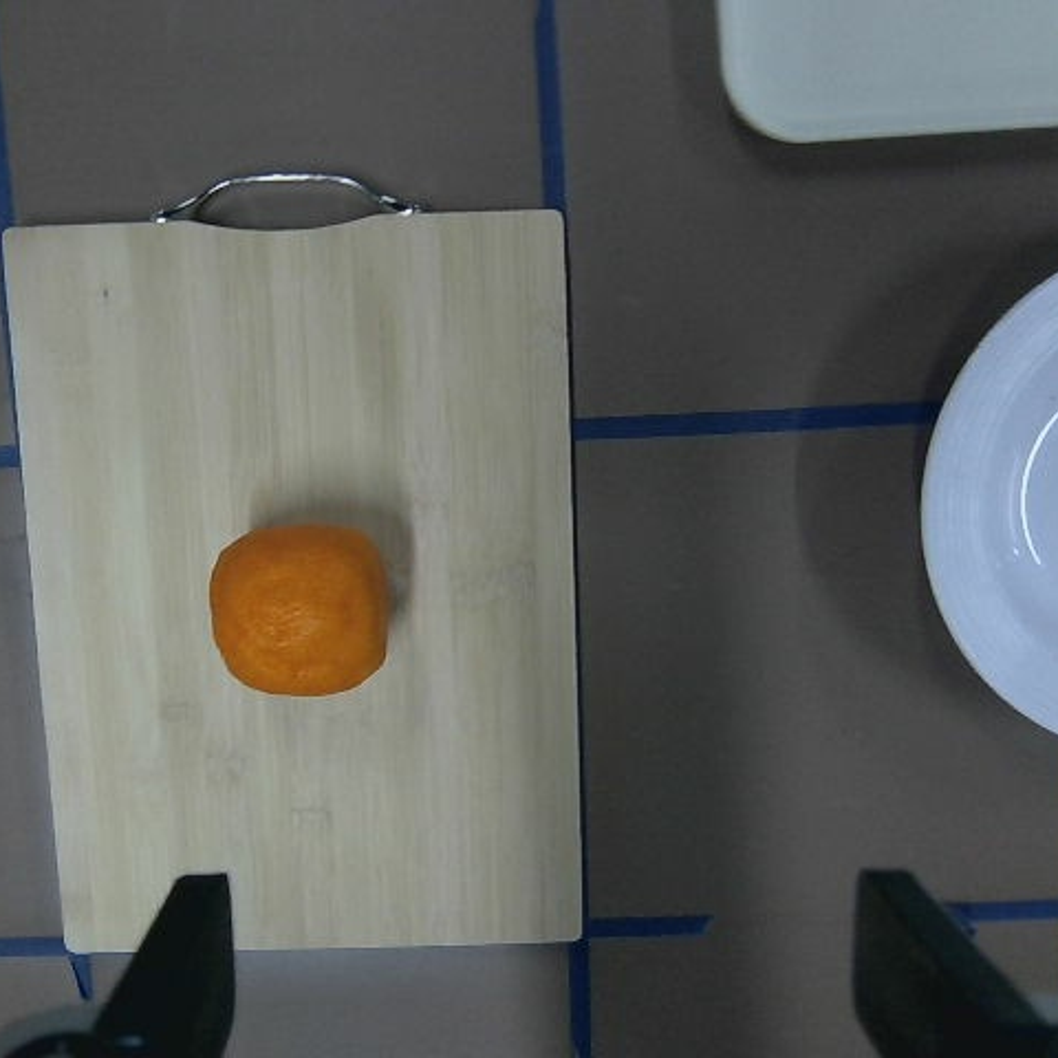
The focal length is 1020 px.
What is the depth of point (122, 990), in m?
0.115
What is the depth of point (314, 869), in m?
0.476
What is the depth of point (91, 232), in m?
0.443
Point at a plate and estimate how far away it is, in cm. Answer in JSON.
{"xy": [1039, 463], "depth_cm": 44.9}
